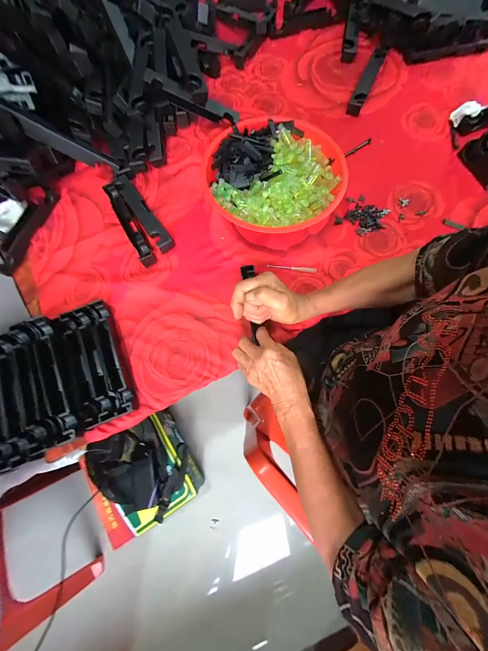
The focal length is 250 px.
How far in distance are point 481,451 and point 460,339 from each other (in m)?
0.093

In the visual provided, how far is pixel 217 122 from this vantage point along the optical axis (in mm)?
557

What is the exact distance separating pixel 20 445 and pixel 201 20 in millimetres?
938

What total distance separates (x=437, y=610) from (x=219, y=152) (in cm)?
59.5

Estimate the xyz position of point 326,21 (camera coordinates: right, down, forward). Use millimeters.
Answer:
(221, -817, 660)

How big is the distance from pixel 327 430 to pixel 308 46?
93.1 centimetres

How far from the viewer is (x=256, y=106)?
58.9 cm

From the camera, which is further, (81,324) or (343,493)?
(81,324)

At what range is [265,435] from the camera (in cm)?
56.1

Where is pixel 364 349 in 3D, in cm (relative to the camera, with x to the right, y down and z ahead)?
(17.7, 3.5, 36.0)

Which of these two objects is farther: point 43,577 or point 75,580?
point 75,580

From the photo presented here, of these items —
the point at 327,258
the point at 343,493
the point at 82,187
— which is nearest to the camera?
the point at 343,493

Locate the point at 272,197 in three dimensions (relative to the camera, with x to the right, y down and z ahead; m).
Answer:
(0.051, -0.226, 0.435)

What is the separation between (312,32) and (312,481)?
102.8cm

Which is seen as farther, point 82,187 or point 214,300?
point 82,187

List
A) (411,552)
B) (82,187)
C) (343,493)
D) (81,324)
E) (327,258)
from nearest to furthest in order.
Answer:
(411,552)
(343,493)
(81,324)
(327,258)
(82,187)

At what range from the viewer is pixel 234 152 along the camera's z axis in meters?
0.434

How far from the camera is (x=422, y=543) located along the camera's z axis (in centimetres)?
17.1

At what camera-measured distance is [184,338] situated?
0.423m

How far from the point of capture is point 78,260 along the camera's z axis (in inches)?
18.56

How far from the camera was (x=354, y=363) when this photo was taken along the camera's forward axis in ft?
1.210

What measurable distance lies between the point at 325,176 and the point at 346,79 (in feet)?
1.220

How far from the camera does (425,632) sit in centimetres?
15.8
